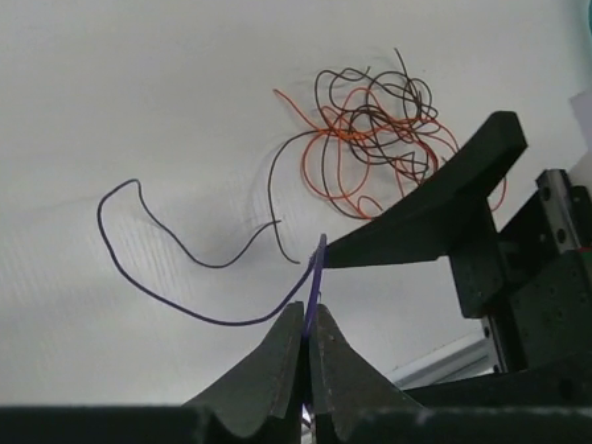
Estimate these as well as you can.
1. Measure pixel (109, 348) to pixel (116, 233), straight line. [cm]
My estimate is 8.4 centimetres.
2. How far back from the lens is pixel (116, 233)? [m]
Pixel (116, 233) sits about 0.381 metres away.
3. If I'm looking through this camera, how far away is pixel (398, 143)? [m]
About 0.486 metres from the camera.
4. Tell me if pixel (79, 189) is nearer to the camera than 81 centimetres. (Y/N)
Y
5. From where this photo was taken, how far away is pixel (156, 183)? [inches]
It's roughly 15.6 inches from the lens.
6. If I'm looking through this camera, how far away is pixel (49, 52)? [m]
That's 0.374 metres.
